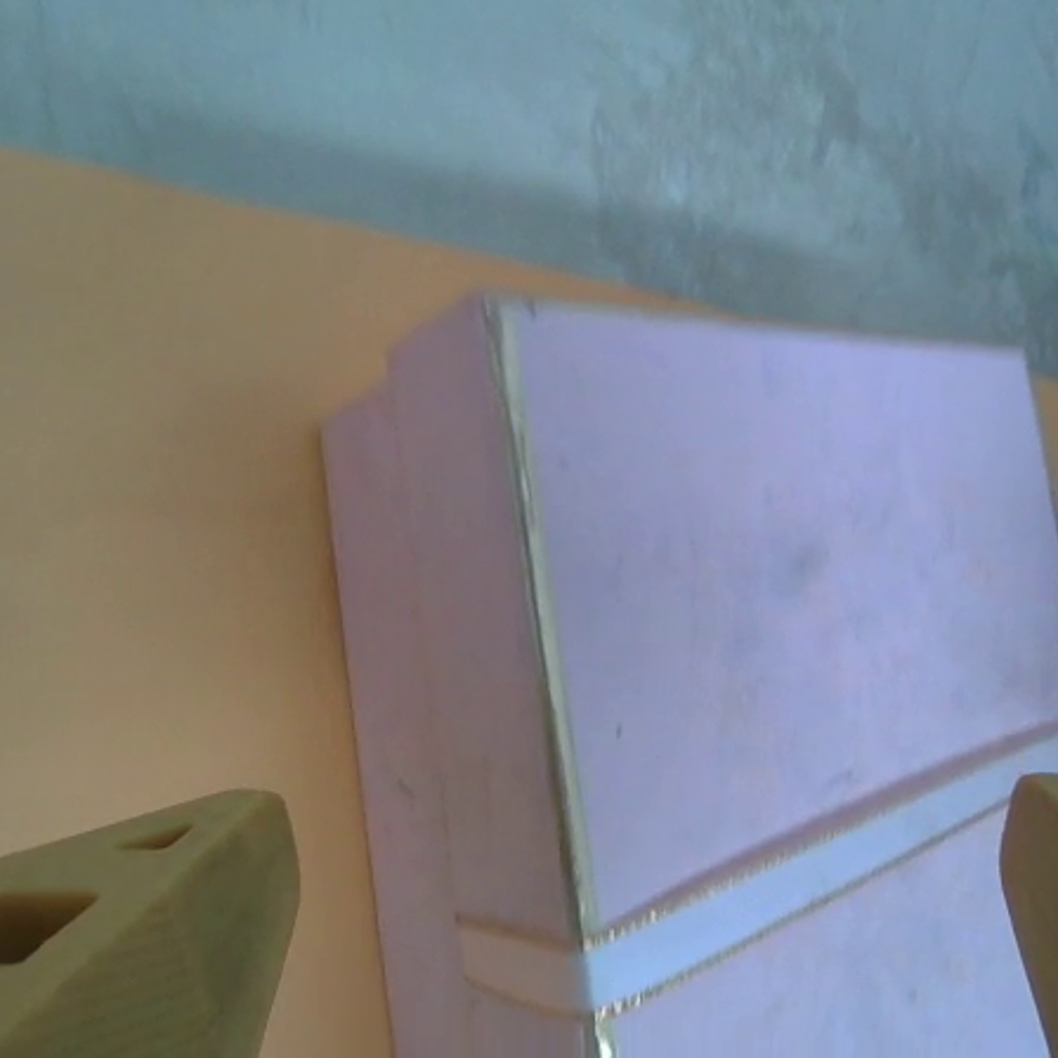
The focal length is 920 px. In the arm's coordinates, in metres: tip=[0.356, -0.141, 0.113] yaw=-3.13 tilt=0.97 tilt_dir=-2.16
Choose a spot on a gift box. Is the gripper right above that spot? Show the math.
Gift box: pixel (714, 643)
Where the gripper would land: (303, 792)
Error right in the picture ≈ 0.035 m
Error up in the picture ≈ 0.023 m
Picture right, in the arm's axes = (cos(yaw), sin(yaw)) = (cos(-3.13), sin(-3.13)) = (-1.000, -0.012)
Picture up, in the arm's axes = (-sin(yaw), cos(yaw)) = (0.012, -1.000)
Move = error right × picture right + error up × picture up = 0.035 × (-1.000, -0.012) + 0.023 × (0.012, -1.000) = (-0.035, -0.023) m
Goal = tip + move = (0.356, -0.141) + (-0.035, -0.023) = (0.321, -0.164) m
Distance to move = √((-0.035)² + (-0.023)²) = 0.042 m
Lined up (within 0.02 m)? 0.042 ≥ 0.02, so no
